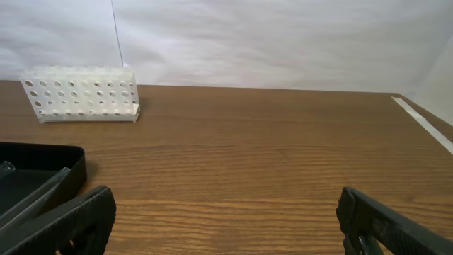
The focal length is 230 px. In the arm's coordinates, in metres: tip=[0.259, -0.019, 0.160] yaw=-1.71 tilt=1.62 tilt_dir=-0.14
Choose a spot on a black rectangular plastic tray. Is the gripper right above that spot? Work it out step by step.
Black rectangular plastic tray: at (38, 160)
Where the gripper would land: below the picture
Gap right in the picture ~ -0.265 m
Gap up in the picture ~ 0.165 m
Picture right, in the arm's axes = (cos(yaw), sin(yaw)) = (cos(-1.71), sin(-1.71)) = (-0.139, -0.990)
Picture up, in the arm's axes = (-sin(yaw), cos(yaw)) = (0.990, -0.139)
Move = gap right * picture right + gap up * picture up = -0.265 * (-0.139, -0.990) + 0.165 * (0.990, -0.139) = (0.200, 0.239) m
New position = tip + move = (0.259, -0.019) + (0.200, 0.239) = (0.459, 0.220) m
Distance to move = sqrt(0.200**2 + 0.239**2) = 0.312 m
Lined up (within 0.02 m)? 0.312 >= 0.02, so no
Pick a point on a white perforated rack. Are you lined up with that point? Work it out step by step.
White perforated rack: at (87, 93)
Where the gripper would land: below the picture
Gap right in the picture ~ -0.267 m
Gap up in the picture ~ 0.307 m
Picture right, in the arm's axes = (cos(yaw), sin(yaw)) = (cos(-1.71), sin(-1.71)) = (-0.139, -0.990)
Picture up, in the arm's axes = (-sin(yaw), cos(yaw)) = (0.990, -0.139)
Move = gap right * picture right + gap up * picture up = -0.267 * (-0.139, -0.990) + 0.307 * (0.990, -0.139) = (0.341, 0.222) m
New position = tip + move = (0.259, -0.019) + (0.341, 0.222) = (0.600, 0.203) m
Distance to move = sqrt(0.341**2 + 0.222**2) = 0.407 m
Lined up (within 0.02 m)? 0.407 >= 0.02, so no
